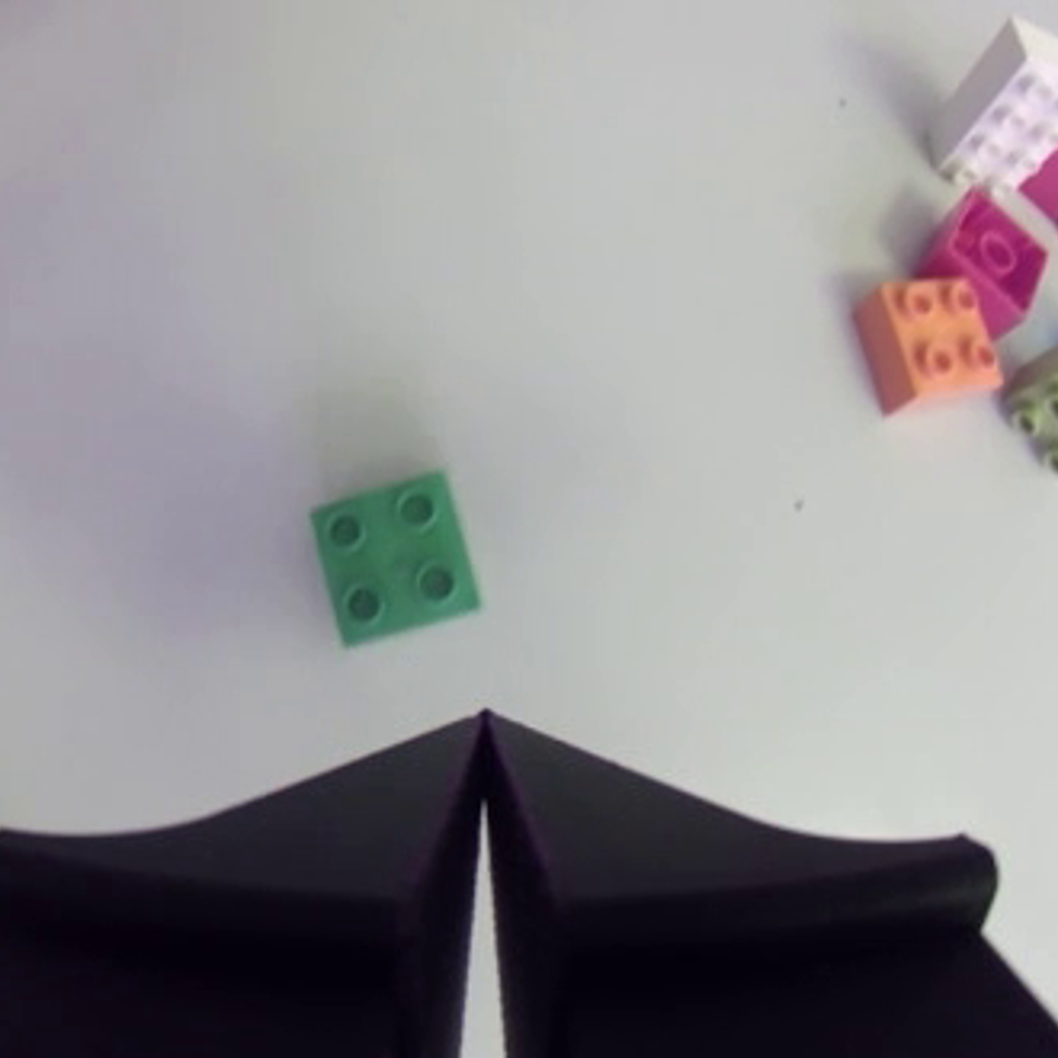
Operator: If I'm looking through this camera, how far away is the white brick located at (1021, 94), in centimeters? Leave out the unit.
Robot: 14
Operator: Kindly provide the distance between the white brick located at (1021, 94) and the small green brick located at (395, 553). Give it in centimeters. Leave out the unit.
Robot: 21
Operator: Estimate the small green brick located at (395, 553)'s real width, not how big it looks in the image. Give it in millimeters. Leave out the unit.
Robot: 31
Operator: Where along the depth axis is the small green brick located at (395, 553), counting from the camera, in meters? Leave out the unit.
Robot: 0.15
